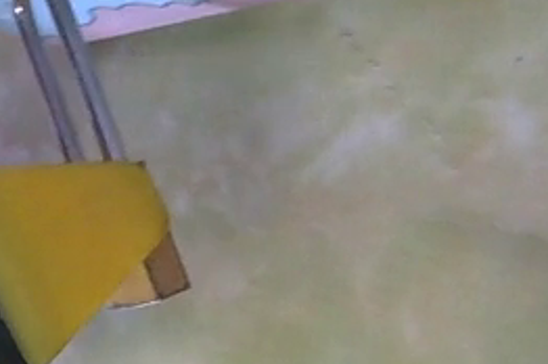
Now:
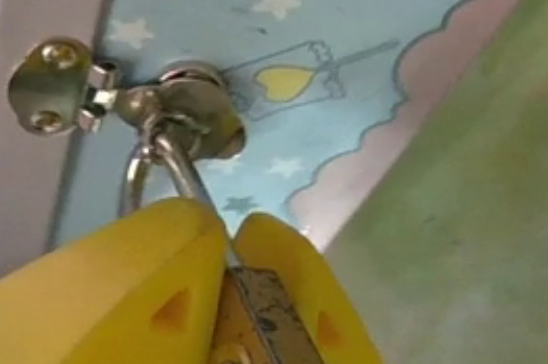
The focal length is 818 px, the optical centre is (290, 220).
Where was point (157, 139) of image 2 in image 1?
moved
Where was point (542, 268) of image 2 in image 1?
[474, 100]
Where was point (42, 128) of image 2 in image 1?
moved
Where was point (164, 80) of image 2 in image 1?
moved
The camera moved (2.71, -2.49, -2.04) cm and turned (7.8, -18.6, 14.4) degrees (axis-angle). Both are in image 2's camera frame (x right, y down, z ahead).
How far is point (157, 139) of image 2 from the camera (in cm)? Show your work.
Match in image 1: it moved, so can't triangulate
Depth by eye ~ 13.5 cm
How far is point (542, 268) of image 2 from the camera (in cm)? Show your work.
Match in image 1: (474, 100)
Lens distortion: small
Corrected for the turn = (474, 100) rotated by (-7.8, 18.6, -14.4) degrees = (751, 121)
Disparity in x = 751 - 542 = 209 px
Pixels from centre = 751 - 290 = 461 px
Depth = (focal length * move right - pixels from centre * move ahead) / disparity = (818 * 2.71 - 461 * (-2.04)) / 209 = (2216.78 - (-940.44)) / 209 = 3157.22 / 209 = 15.1 cm
